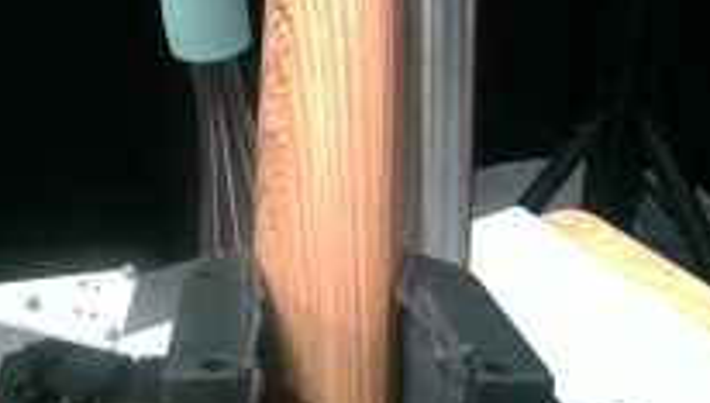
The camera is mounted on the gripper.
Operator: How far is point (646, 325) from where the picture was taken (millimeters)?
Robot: 508mm
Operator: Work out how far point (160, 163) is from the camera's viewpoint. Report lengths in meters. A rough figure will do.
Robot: 1.31m
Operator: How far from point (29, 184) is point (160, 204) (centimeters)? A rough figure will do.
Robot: 24cm
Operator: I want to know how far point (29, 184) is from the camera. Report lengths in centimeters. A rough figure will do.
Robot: 121cm
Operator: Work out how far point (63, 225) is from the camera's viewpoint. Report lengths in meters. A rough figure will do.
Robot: 1.28m
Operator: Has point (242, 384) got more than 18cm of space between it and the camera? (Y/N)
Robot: N
